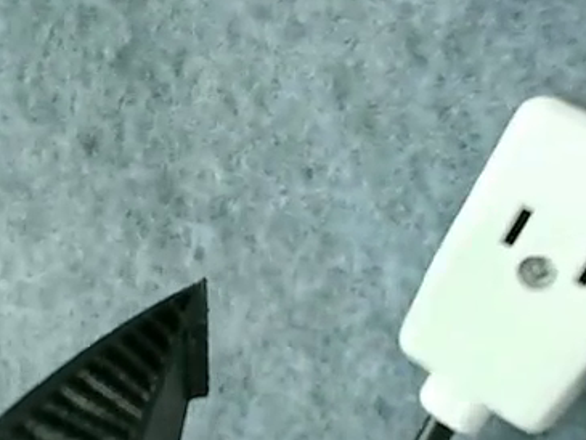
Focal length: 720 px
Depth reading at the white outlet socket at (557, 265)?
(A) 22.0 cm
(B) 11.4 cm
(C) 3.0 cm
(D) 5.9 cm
B

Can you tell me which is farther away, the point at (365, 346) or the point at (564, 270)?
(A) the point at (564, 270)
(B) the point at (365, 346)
B

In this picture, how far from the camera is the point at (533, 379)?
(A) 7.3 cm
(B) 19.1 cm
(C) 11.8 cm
C

